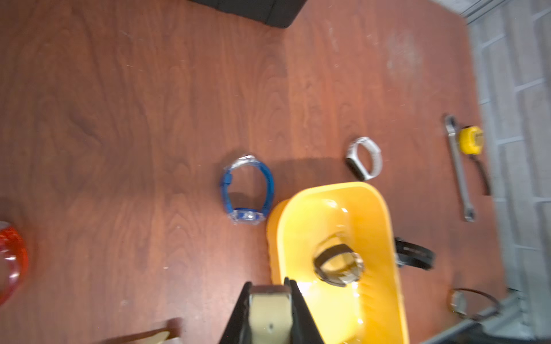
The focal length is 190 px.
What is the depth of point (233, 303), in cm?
23.3
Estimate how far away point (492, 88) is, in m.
0.52
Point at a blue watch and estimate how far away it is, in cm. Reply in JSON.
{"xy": [242, 215], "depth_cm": 21.5}
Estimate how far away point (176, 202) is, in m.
0.22
